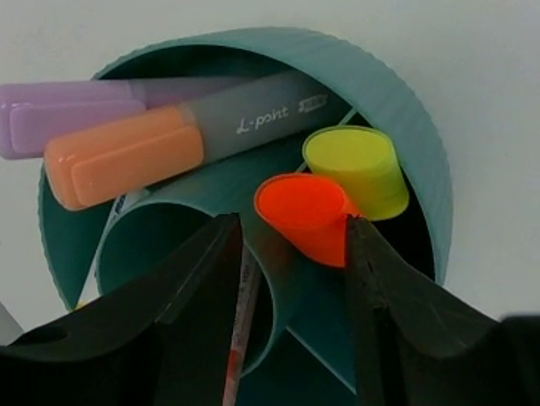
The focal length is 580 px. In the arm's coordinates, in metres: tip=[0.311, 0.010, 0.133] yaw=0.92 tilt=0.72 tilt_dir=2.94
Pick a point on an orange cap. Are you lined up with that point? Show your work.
Orange cap: pixel (306, 207)
Going straight down, the gripper lands at: (290, 224)
Error right in the picture ~ 0.004 m
Error up in the picture ~ 0.004 m
Picture right, in the arm's axes = (cos(yaw), sin(yaw)) = (cos(0.92), sin(0.92)) = (0.606, 0.796)
Picture up, in the arm's axes = (-sin(yaw), cos(yaw)) = (-0.796, 0.606)
Move = error right * picture right + error up * picture up = 0.004 * (0.606, 0.796) + 0.004 * (-0.796, 0.606) = (-0.001, 0.006) m
Goal = tip + move = (0.311, 0.010) + (-0.001, 0.006) = (0.310, 0.016) m
Distance to move = sqrt((-0.001)**2 + 0.006**2) = 0.006 m
Lined up (within 0.02 m)? 0.006 < 0.02, so yes
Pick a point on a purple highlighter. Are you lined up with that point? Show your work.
Purple highlighter: pixel (31, 114)
Going straight down, the gripper lands at: (290, 224)
Error right in the picture ~ -0.077 m
Error up in the picture ~ 0.025 m
Picture right, in the arm's axes = (cos(yaw), sin(yaw)) = (cos(0.92), sin(0.92)) = (0.606, 0.796)
Picture up, in the arm's axes = (-sin(yaw), cos(yaw)) = (-0.796, 0.606)
Move = error right * picture right + error up * picture up = -0.077 * (0.606, 0.796) + 0.025 * (-0.796, 0.606) = (-0.067, -0.046) m
Goal = tip + move = (0.311, 0.010) + (-0.067, -0.046) = (0.244, -0.036) m
Distance to move = sqrt((-0.067)**2 + (-0.046)**2) = 0.081 m
Lined up (within 0.02 m)? 0.081 >= 0.02, so no
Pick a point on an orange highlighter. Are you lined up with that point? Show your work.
Orange highlighter: pixel (106, 161)
Going straight down, the gripper lands at: (290, 224)
Error right in the picture ~ -0.055 m
Error up in the picture ~ 0.013 m
Picture right, in the arm's axes = (cos(yaw), sin(yaw)) = (cos(0.92), sin(0.92)) = (0.606, 0.796)
Picture up, in the arm's axes = (-sin(yaw), cos(yaw)) = (-0.796, 0.606)
Move = error right * picture right + error up * picture up = -0.055 * (0.606, 0.796) + 0.013 * (-0.796, 0.606) = (-0.044, -0.036) m
Goal = tip + move = (0.311, 0.010) + (-0.044, -0.036) = (0.267, -0.026) m
Distance to move = sqrt((-0.044)**2 + (-0.036)**2) = 0.057 m
Lined up (within 0.02 m)? 0.057 >= 0.02, so no
